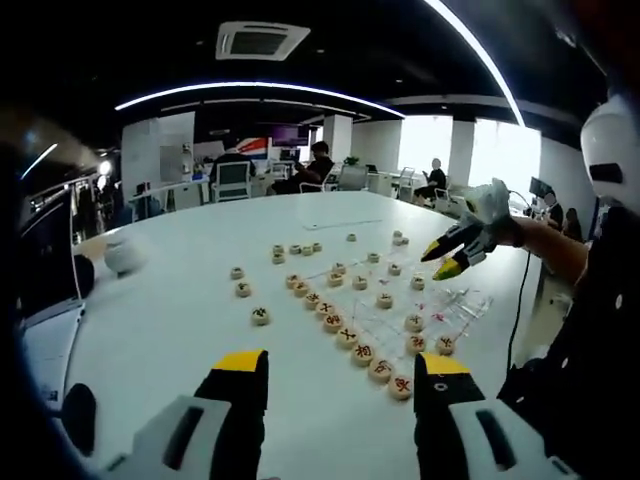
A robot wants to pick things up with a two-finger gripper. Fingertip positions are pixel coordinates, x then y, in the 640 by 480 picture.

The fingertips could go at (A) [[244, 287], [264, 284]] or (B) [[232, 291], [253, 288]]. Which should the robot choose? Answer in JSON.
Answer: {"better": "B", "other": "finger_hits_object"}

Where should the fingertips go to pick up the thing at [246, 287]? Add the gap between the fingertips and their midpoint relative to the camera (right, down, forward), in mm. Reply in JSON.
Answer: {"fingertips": [[230, 293], [256, 288]], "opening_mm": 45, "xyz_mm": [-149, 54, 316]}

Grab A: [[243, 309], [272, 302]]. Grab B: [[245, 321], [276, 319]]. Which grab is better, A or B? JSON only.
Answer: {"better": "B", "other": "misses"}

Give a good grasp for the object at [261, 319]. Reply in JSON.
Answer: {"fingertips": [[244, 320], [276, 315]]}

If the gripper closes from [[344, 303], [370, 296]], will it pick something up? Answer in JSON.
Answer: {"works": false, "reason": "misses"}

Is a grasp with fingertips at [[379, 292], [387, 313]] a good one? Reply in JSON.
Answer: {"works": true}

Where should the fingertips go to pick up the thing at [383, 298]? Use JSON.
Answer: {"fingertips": [[369, 299], [397, 305]]}

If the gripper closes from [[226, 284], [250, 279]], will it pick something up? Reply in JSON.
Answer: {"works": false, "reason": "misses"}

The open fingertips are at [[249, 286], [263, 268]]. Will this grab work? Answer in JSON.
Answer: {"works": false, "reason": "misses"}

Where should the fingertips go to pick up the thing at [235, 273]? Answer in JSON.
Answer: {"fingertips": [[225, 277], [248, 272]]}

